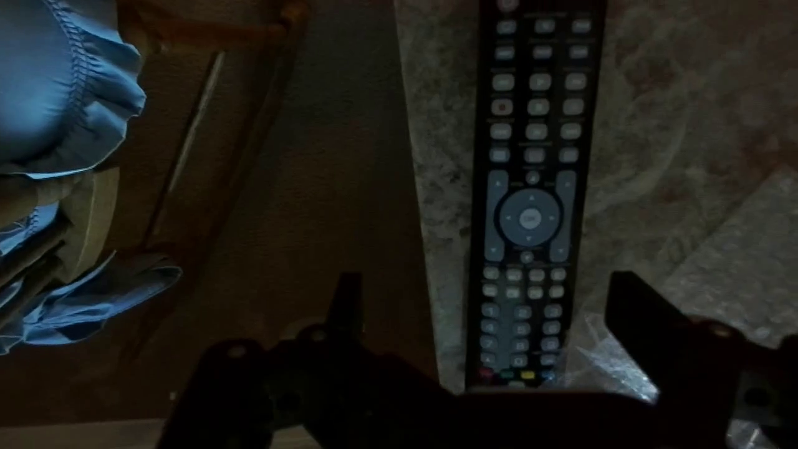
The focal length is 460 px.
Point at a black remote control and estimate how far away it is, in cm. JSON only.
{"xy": [538, 33], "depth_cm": 17.7}
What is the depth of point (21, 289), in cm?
41.5
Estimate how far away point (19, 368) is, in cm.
96.5
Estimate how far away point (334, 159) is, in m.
0.79
